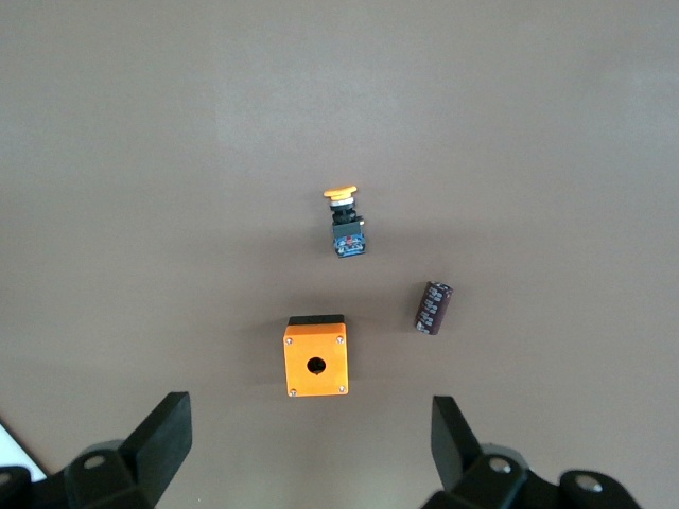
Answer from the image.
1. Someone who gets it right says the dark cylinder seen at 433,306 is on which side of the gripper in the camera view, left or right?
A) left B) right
B)
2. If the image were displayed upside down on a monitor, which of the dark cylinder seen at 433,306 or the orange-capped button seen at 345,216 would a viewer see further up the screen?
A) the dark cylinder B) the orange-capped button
A)
